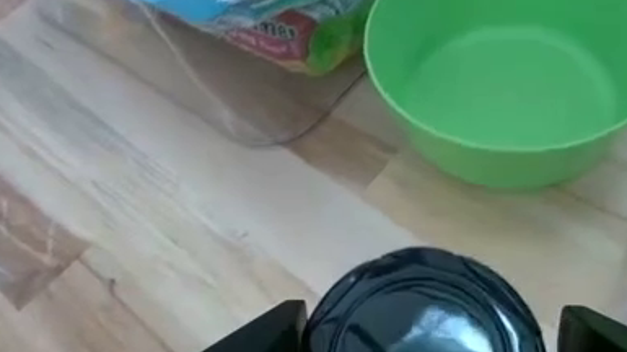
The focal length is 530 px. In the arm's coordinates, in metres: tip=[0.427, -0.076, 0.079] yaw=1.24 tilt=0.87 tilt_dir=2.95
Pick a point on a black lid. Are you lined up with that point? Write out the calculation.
Black lid: at (424, 349)
Spot straight below the gripper: (437, 324)
Offset right in the picture ≈ -0.002 m
Offset up in the picture ≈ -0.009 m
Picture right, in the arm's axes = (cos(yaw), sin(yaw)) = (cos(1.24), sin(1.24)) = (0.325, 0.946)
Picture up, in the arm's axes = (-sin(yaw), cos(yaw)) = (-0.946, 0.325)
Move = offset right × picture right + offset up × picture up = -0.002 × (0.325, 0.946) + (-0.009) × (-0.946, 0.325) = (0.008, -0.005) m
New position = tip + move = (0.427, -0.076) + (0.008, -0.005) = (0.435, -0.081) m
Length of the move = √(0.008² + (-0.005)²) = 0.009 m
Lined up (within 0.02 m)? 0.009 < 0.02, so yes
